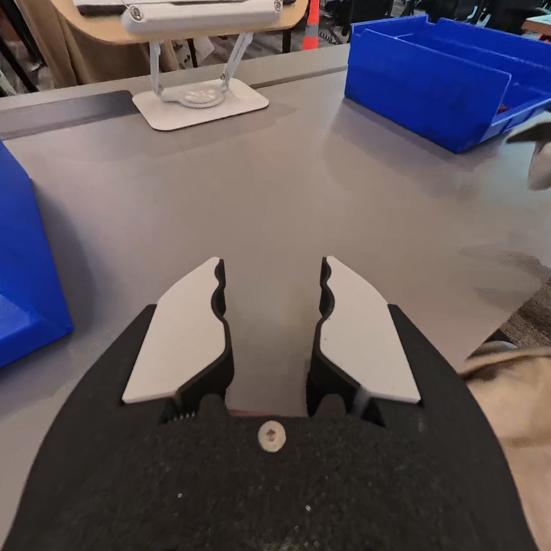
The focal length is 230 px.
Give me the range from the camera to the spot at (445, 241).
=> approximately 26.2 centimetres
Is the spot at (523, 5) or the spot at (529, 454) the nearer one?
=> the spot at (529, 454)
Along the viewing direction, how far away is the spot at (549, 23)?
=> approximately 104.1 centimetres
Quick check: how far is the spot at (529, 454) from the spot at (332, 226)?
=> approximately 28.8 centimetres
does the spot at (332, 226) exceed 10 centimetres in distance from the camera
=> yep
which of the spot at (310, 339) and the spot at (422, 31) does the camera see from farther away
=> the spot at (422, 31)
